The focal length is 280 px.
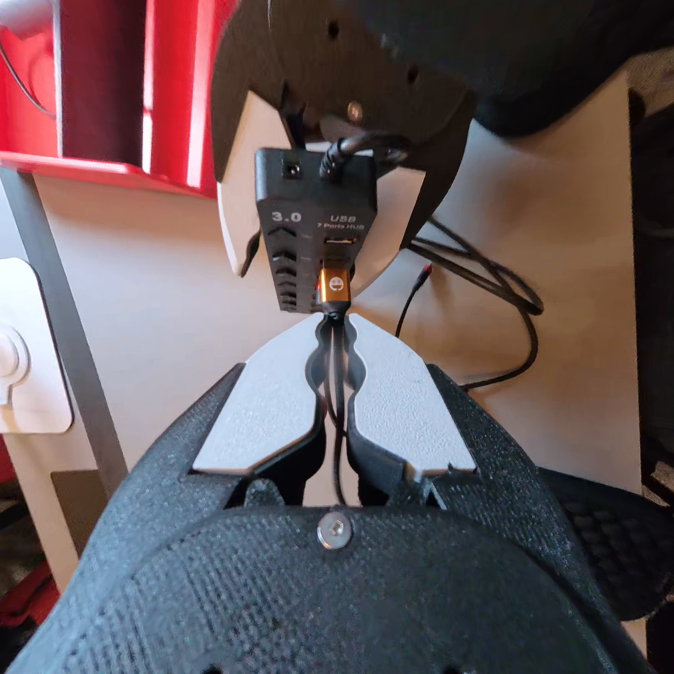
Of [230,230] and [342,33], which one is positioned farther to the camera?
[230,230]

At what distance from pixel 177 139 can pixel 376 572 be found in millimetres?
370

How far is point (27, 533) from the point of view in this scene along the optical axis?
155.4 cm

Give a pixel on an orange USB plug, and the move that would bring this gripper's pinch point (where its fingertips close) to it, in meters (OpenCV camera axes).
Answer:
(335, 286), offset (-0.001, -0.015, -0.008)

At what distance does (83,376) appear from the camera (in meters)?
0.356

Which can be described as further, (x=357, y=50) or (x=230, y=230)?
(x=230, y=230)

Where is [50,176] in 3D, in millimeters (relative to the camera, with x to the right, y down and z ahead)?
(-315, -176, 311)

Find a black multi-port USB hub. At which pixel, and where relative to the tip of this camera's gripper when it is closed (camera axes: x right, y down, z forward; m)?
(314,226), offset (-0.009, -0.035, -0.031)

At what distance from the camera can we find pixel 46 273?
34.0 cm

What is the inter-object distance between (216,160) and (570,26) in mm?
127

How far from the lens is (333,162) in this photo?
9.3 centimetres

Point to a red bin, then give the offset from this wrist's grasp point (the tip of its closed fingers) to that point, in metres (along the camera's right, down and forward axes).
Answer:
[102,91], offset (-0.198, -0.199, 0.095)

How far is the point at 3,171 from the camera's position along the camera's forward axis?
0.326 meters

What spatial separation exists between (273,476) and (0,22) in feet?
1.721

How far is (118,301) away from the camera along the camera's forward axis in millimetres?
327

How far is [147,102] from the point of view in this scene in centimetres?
27.7

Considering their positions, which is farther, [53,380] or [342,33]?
[53,380]

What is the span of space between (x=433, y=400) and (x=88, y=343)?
424 mm

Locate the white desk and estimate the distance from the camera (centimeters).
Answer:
(146, 273), 31.4 centimeters

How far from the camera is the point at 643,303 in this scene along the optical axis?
0.230 meters

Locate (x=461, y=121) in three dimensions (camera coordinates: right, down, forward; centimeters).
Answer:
(5.0, -8.7, 11.4)
